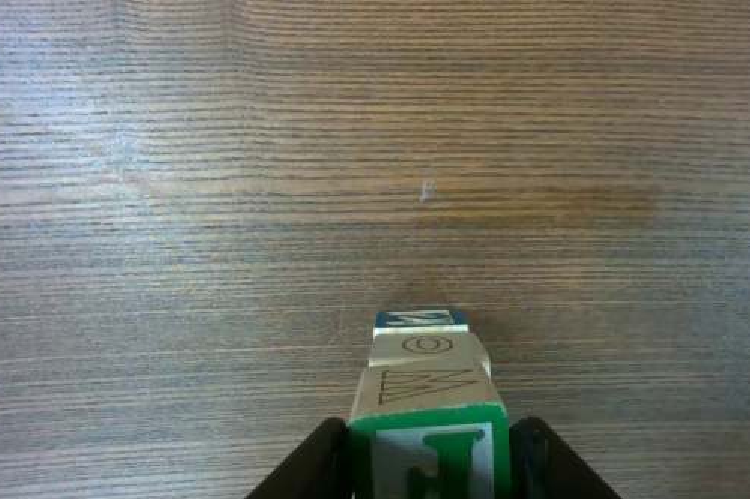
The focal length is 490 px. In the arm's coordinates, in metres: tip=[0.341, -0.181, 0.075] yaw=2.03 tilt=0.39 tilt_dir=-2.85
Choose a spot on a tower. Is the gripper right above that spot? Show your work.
Tower: at (425, 376)
Where the gripper would land: (432, 443)
Offset right in the image ≈ -0.001 m
Offset up in the image ≈ 0.009 m
Image right, in the arm's axes = (cos(yaw), sin(yaw)) = (cos(2.03), sin(2.03)) = (-0.443, 0.896)
Image up, in the arm's axes = (-sin(yaw), cos(yaw)) = (-0.896, -0.443)
Move = offset right · image right + offset up · image up = -0.001 · (-0.443, 0.896) + 0.009 · (-0.896, -0.443) = (-0.008, -0.005) m
Goal = tip + move = (0.341, -0.181) + (-0.008, -0.005) = (0.333, -0.186) m
Length of the move = √((-0.008)² + (-0.005)²) = 0.009 m
Lined up (within 0.02 m)? 0.009 < 0.02, so yes
